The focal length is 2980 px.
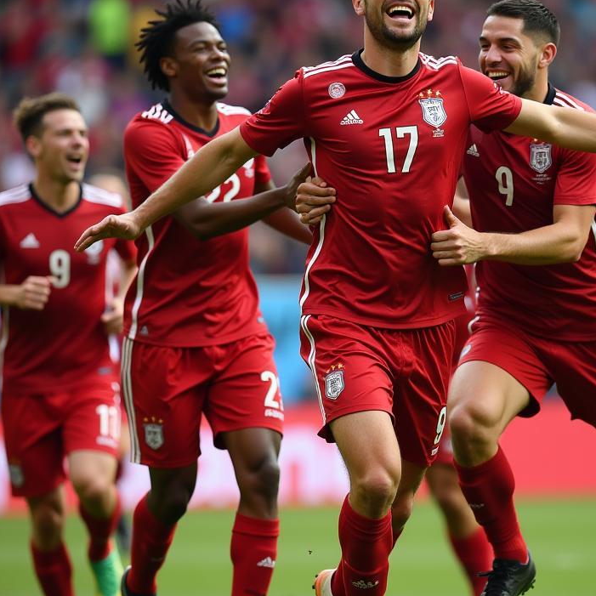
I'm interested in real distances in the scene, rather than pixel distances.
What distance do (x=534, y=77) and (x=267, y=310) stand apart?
23637 mm

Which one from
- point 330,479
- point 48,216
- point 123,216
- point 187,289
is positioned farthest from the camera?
point 330,479

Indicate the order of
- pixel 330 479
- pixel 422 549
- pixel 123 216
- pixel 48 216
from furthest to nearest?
1. pixel 330 479
2. pixel 422 549
3. pixel 48 216
4. pixel 123 216

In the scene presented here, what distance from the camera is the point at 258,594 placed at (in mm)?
13939

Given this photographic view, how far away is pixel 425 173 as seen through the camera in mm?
11982

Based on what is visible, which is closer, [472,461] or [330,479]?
[472,461]

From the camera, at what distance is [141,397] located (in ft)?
47.0

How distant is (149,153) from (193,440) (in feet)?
4.57

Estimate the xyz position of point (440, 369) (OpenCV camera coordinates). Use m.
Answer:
(0.60, 0.30, 12.46)

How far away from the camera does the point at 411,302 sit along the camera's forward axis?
1215cm

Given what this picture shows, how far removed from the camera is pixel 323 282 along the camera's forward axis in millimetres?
12157

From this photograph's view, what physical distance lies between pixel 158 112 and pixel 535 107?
2.88m

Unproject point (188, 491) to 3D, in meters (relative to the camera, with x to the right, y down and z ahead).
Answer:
(-0.53, 0.94, 14.42)

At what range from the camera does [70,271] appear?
17.2 metres

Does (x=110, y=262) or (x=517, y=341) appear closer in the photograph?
(x=517, y=341)

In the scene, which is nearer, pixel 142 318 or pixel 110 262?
pixel 142 318

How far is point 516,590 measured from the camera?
13200mm

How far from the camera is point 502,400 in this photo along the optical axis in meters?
13.4

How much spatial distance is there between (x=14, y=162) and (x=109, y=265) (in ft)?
66.6

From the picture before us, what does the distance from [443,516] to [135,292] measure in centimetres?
324

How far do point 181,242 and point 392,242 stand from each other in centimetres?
253

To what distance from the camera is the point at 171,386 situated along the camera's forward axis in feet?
46.6

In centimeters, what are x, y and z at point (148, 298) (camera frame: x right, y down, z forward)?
(-72, 0, 1442)
